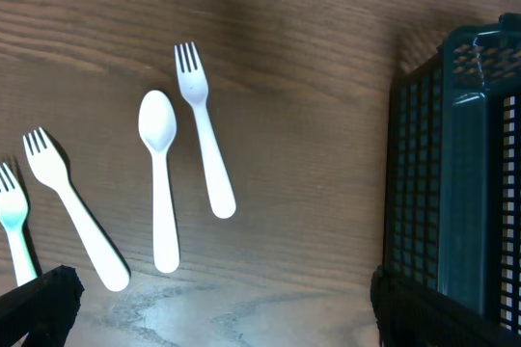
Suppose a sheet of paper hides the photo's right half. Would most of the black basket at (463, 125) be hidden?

yes

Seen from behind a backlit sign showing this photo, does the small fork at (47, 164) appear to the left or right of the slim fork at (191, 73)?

right

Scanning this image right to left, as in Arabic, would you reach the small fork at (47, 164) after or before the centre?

after

